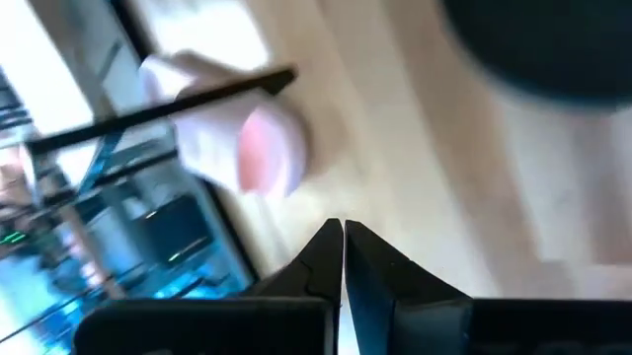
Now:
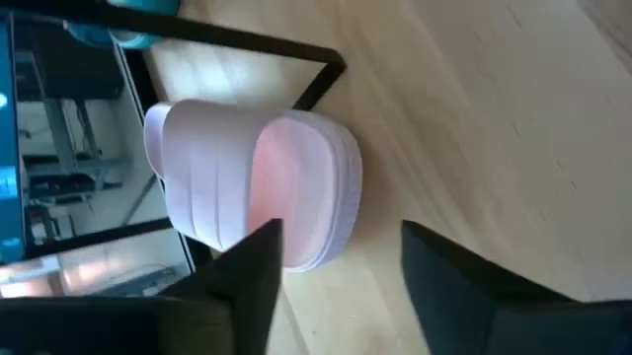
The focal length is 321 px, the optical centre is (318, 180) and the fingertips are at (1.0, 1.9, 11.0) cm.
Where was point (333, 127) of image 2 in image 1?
[287, 121]
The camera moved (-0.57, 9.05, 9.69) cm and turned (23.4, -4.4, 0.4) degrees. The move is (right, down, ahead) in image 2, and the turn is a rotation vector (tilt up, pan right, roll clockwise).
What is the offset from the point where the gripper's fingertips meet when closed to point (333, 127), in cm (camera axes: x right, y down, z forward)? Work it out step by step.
Match in image 1: (287, 121)
Lens distortion: small
Corrected for the turn = (287, 121) rotated by (-23.4, 4.4, -0.4) degrees = (312, 254)
Disparity in y = 254 - 127 = 127 px
Pixels from centre = 254 - 180 = 74 px
Depth = (focal length * move down - pixels from centre * move ahead) / disparity = (321 * 9.05 - 74 * 9.69) / 127 = (2905.05 - 717.06) / 127 = 2187.99 / 127 = 17.2 cm
Right of the camera = (x - centre x) * depth / focal length = (333 - 318) * 17.2 / 321 = 0.8 cm
Down from the camera = (y - centre y) * depth / focal length = (127 - 180) * 17.2 / 321 = -2.8 cm
Offset = (right, down, depth) - fingertips = (0.8, -2.8, 17.2) - (1.0, 1.9, 11.0) = (-0.2, -4.7, 6.2) cm
Between the fingers? no
